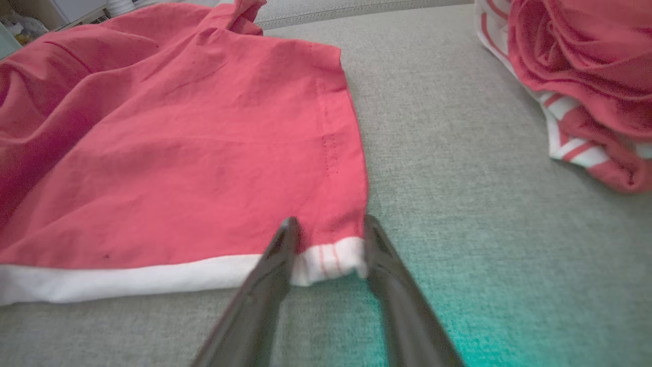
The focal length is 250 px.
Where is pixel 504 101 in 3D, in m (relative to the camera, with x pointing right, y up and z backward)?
(0.100, 0.058, -0.139)

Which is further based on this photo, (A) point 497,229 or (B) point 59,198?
(B) point 59,198

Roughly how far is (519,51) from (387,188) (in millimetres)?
118

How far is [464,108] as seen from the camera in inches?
5.43

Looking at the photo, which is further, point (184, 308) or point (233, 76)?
point (233, 76)

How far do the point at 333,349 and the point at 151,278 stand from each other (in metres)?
0.081

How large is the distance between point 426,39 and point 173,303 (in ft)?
0.801

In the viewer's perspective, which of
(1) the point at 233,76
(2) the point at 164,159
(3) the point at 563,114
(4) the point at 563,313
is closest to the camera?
(4) the point at 563,313

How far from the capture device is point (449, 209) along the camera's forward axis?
0.104 m

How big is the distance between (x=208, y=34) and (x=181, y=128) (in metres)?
0.083

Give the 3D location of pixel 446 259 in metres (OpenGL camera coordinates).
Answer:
(0.045, -0.021, -0.093)

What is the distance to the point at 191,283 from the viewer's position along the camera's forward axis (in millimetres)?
102

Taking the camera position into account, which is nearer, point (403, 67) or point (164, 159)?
point (164, 159)

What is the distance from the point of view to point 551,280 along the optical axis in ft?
0.279

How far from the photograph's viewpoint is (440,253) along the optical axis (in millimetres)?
95

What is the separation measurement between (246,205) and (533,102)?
164 millimetres

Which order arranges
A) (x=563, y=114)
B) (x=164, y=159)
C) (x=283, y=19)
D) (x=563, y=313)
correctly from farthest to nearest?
(x=283, y=19) > (x=164, y=159) > (x=563, y=114) > (x=563, y=313)

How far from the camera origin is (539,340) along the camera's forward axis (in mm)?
76

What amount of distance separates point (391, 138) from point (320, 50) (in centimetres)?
7.8

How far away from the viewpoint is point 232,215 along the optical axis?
0.118 metres

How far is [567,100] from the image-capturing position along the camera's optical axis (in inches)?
4.41

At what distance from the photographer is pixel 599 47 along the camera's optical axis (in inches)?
3.91

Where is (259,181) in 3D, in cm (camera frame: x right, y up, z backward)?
(-3.4, 1.1, -12.6)
